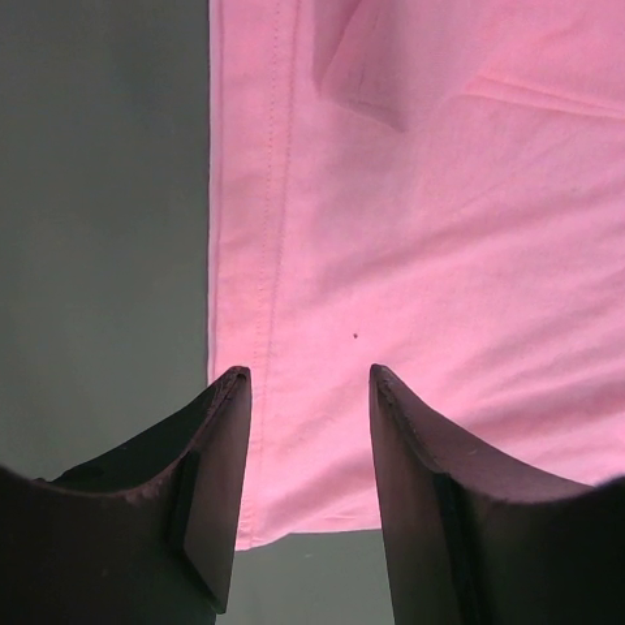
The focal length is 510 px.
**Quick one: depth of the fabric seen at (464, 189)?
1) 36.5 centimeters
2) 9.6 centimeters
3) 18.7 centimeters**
3)

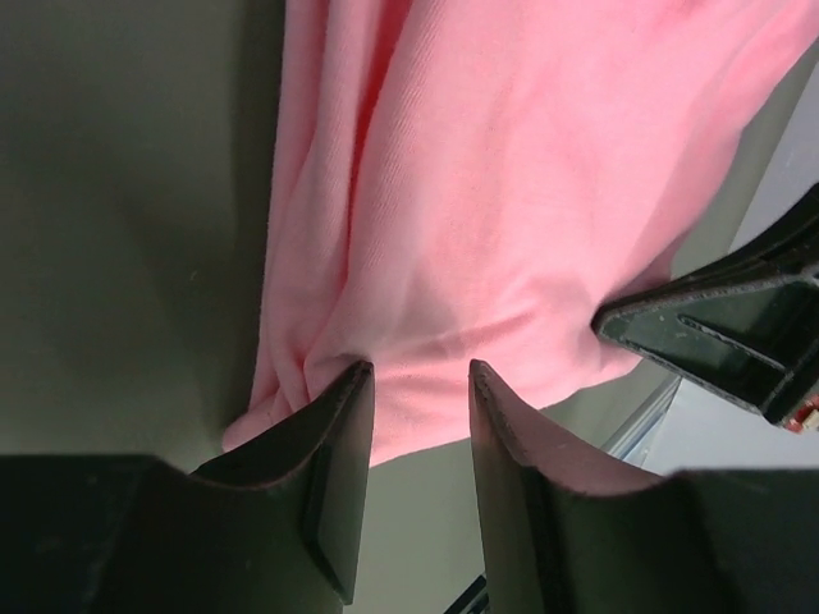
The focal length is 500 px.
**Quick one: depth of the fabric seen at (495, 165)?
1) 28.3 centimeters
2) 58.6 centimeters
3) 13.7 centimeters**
3)

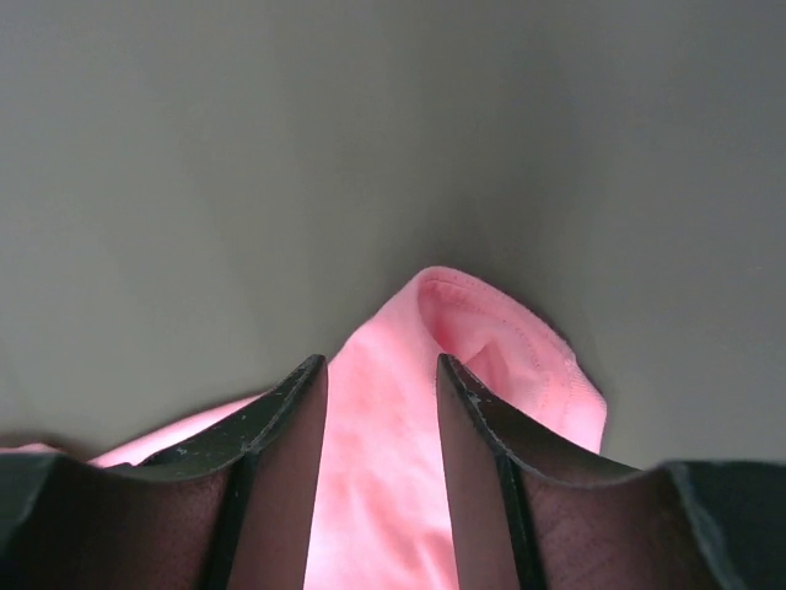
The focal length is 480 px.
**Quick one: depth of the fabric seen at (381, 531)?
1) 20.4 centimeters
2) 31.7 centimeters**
1)

